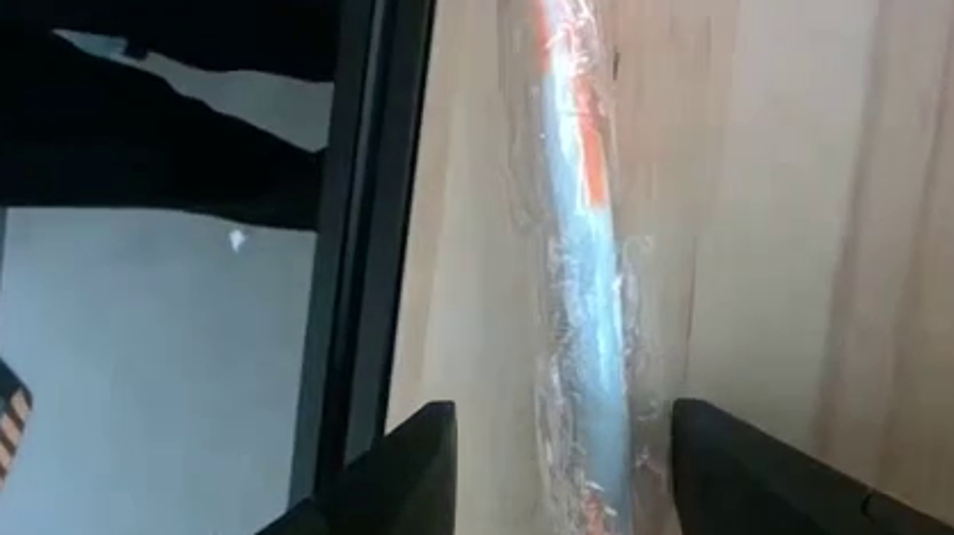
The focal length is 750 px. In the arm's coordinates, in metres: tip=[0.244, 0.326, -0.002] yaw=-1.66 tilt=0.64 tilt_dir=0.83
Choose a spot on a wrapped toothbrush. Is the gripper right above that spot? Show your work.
Wrapped toothbrush: at (582, 318)
Going straight down, the gripper lands at: (580, 437)
Offset right in the image: about 0.000 m
Offset up in the image: about 0.017 m
Image right, in the arm's axes = (cos(yaw), sin(yaw)) = (cos(-1.66), sin(-1.66)) = (-0.089, -0.996)
Image up, in the arm's axes = (-sin(yaw), cos(yaw)) = (0.996, -0.089)
Move = offset right * image right + offset up * image up = 0.000 * (-0.089, -0.996) + 0.017 * (0.996, -0.089) = (0.017, -0.002) m
Goal = tip + move = (0.244, 0.326) + (0.017, -0.002) = (0.261, 0.324) m
Distance to move = sqrt(0.017^2 + (-0.002)^2) = 0.017 m
Lined up (within 0.02 m)? 0.017 < 0.02, so yes
